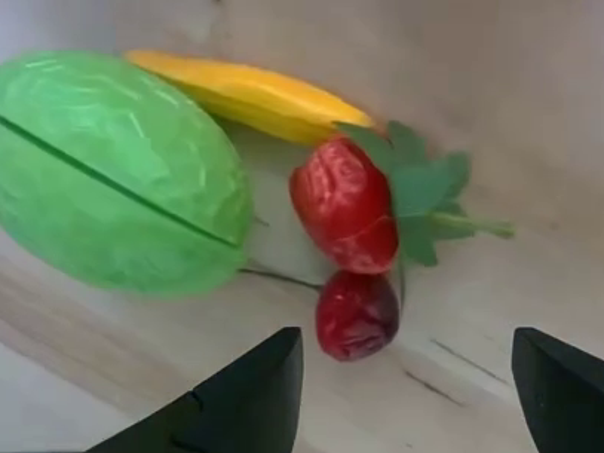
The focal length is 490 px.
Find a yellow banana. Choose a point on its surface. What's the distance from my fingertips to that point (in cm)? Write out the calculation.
Where the fingertips would meet: at (421, 348), depth ≈ 10.9 cm
Yellow banana: at (244, 94), depth ≈ 11.4 cm
Forward = object depth − fingertip depth = 11.4 − 10.9 = 0.5 cm
Right of the fingertips ≈ -4.1 cm
Down from the fingertips ≈ -5.9 cm
Distance = √(forward² + right² + down²) = √(0.5² + (-4.1)² + (-5.9)²) = 7.2 cm
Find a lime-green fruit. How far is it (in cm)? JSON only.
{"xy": [104, 164], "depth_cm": 9.1}
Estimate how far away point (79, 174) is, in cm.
9.1
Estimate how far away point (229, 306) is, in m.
0.142
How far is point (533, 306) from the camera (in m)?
0.121
